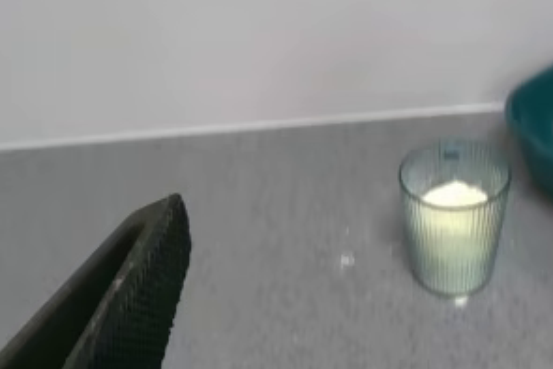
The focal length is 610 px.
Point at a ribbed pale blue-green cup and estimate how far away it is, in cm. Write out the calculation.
Position in the image: (452, 235)
Edges: (455, 141), (455, 296)
Size in pixels = 296 - 141 = 155 px
Physical size ≈ 12.8 cm
Distance = focal length × physical size / size in pixels = 610 × 12.8 / 155 = 50.4 cm
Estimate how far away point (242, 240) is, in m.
0.584
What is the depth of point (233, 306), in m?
0.528
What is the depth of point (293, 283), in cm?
54.0
